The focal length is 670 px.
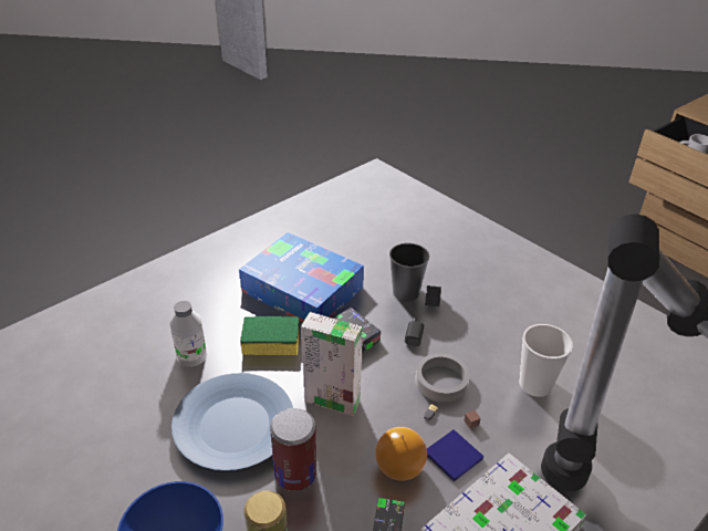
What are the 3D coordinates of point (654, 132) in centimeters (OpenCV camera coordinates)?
(96.4, -42.8, 217.1)

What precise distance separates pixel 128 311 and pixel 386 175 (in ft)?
2.484

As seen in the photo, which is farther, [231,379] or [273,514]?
[231,379]

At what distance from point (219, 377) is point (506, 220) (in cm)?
176.9

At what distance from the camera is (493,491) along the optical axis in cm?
99.5

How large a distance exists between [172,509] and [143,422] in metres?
0.187

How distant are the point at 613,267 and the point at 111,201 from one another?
2373 millimetres

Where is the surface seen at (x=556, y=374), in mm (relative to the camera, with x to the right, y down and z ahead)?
(343, 185, 1143)

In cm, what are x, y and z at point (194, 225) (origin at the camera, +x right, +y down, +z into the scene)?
(-62.8, -15.8, 262.8)

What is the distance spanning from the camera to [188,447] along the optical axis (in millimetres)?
1065

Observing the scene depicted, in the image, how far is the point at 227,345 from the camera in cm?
126.4

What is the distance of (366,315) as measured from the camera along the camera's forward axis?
1.335 metres

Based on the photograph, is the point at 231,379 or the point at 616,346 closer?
the point at 616,346

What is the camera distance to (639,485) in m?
1.045

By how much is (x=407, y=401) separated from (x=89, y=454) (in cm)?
53.1

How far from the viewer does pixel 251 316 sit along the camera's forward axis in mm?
1274

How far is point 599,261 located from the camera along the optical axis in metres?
2.487

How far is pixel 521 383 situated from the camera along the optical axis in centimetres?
118.9

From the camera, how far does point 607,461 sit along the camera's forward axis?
3.535ft

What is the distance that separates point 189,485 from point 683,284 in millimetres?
736
